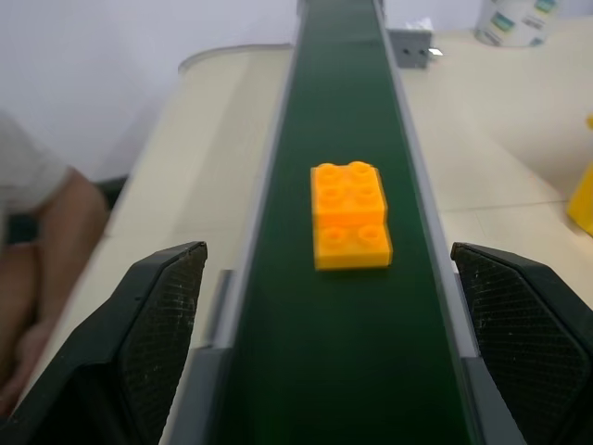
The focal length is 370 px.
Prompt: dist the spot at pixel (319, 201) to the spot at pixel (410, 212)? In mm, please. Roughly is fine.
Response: approx 44 millimetres

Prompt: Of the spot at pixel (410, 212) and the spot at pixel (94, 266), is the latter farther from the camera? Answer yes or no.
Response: Yes.

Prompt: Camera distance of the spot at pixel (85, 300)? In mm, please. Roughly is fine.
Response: 252 millimetres from the camera.

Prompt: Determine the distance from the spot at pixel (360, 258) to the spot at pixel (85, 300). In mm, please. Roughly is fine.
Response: It's about 211 millimetres.

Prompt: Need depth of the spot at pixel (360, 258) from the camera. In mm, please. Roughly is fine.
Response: I'd estimate 135 millimetres.

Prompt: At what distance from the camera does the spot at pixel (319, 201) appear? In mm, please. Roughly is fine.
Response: Roughly 143 millimetres from the viewpoint.

